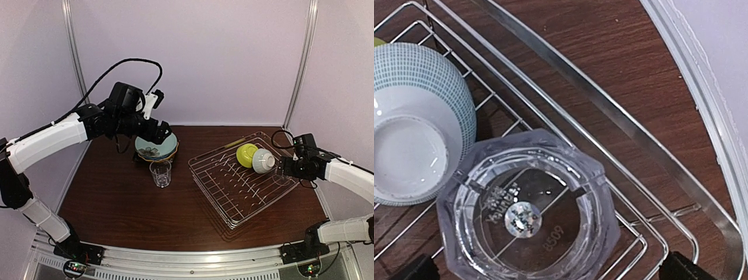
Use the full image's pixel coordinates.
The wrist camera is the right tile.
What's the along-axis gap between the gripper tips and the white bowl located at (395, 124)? Roughly 45mm ahead of the tips.
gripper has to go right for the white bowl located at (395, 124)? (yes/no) no
